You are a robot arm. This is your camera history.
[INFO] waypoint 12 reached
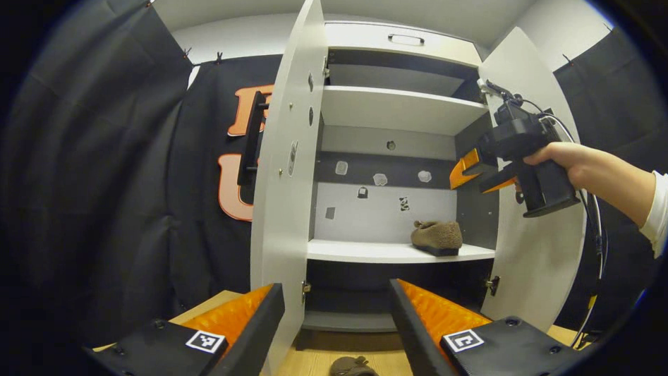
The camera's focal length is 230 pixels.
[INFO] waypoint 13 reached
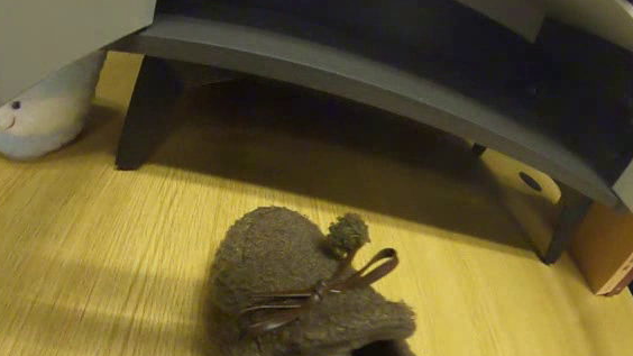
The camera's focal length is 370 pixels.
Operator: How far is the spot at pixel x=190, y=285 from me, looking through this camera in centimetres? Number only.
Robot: 17.5
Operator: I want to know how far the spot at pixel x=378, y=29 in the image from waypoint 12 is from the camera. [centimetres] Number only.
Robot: 56.9
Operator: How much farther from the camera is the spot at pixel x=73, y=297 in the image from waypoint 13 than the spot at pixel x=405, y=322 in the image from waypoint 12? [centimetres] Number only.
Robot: 3.8
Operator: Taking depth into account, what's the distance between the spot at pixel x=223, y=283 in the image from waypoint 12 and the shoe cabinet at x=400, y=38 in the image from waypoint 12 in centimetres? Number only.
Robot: 143.1
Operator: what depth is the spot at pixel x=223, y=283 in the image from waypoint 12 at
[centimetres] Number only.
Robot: 97.6
